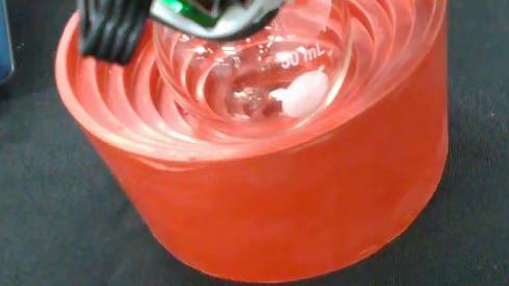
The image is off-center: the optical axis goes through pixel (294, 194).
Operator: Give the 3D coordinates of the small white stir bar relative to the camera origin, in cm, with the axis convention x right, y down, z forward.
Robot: [0.2, -2.2, 15.0]
